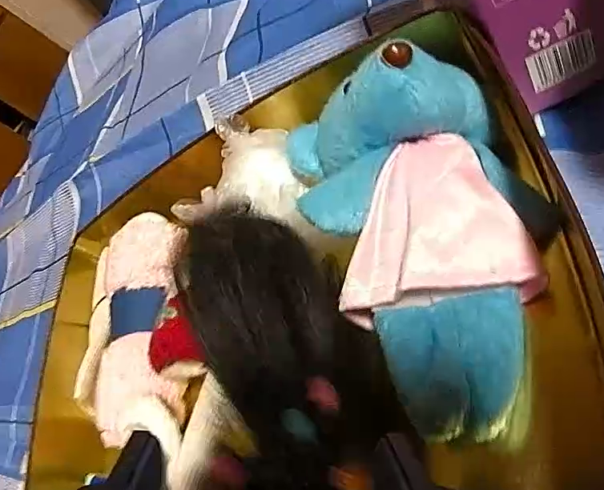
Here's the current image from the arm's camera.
Comparing the spot at pixel (x=167, y=183) with the spot at pixel (x=168, y=457), the nearer to the camera is the spot at pixel (x=168, y=457).
Of the pair the spot at pixel (x=90, y=296) and the spot at pixel (x=169, y=234), the one farther out is the spot at pixel (x=90, y=296).
The distance of the spot at pixel (x=17, y=227) from the spot at pixel (x=270, y=130) is about 47.6 cm.
The z-distance from the camera to the spot at pixel (x=17, y=227) is 55.7 cm.
The z-distance from the camera to the spot at pixel (x=270, y=130) is 23.0 cm.
The camera sees the spot at pixel (x=56, y=408) at a depth of 25.2 cm.
